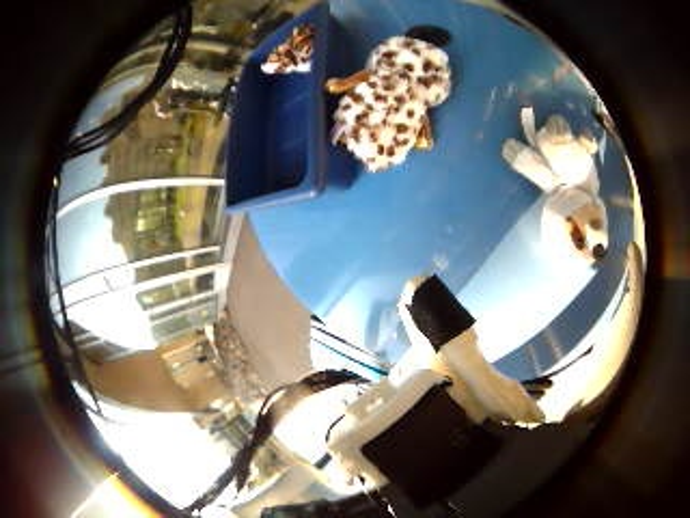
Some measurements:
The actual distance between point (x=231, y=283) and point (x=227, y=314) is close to 1269 millimeters.
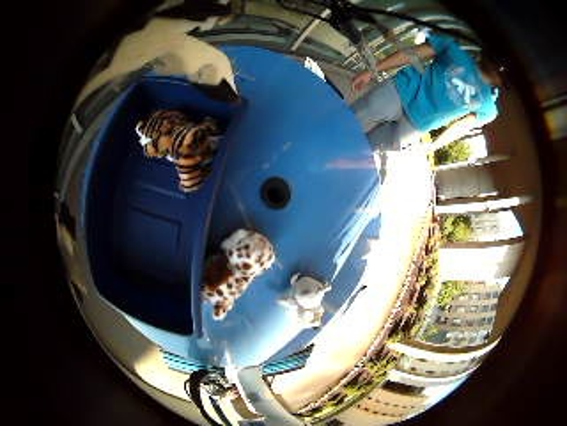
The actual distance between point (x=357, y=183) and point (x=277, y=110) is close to 362 millimeters.
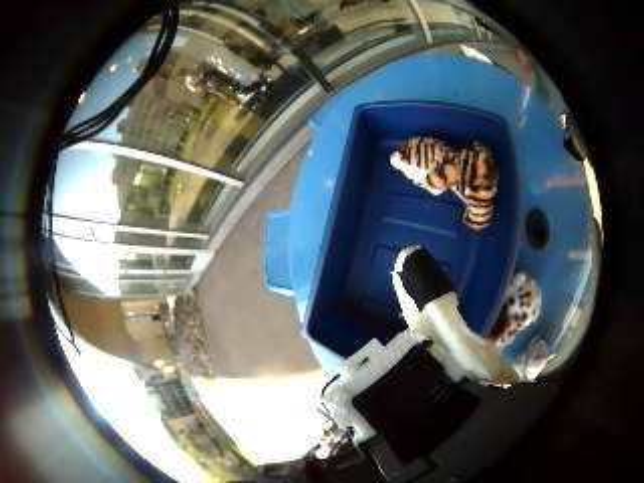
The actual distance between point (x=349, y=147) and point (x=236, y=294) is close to 2220 millimeters.
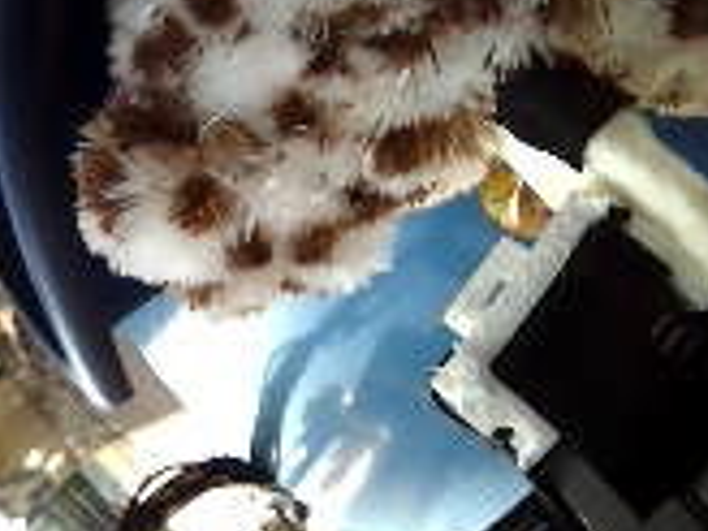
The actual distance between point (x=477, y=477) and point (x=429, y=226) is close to 139 millimeters.
